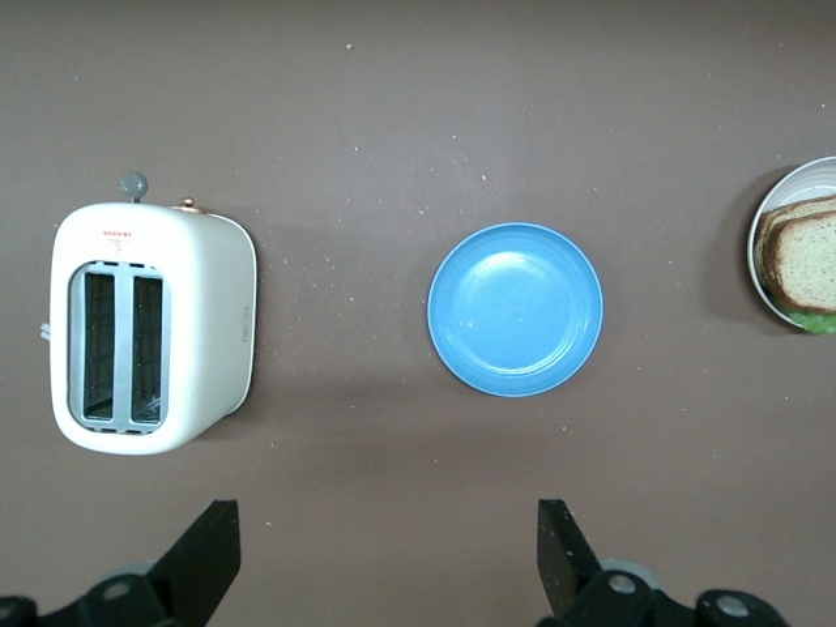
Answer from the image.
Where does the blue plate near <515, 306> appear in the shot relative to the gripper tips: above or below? above
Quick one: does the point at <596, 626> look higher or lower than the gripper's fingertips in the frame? lower
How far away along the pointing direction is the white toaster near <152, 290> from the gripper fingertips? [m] approximately 0.289 meters
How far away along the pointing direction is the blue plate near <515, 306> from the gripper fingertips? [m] approximately 0.431 meters
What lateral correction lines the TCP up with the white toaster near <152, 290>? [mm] 230 millimeters left
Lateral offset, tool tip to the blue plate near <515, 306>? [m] 0.118 meters right
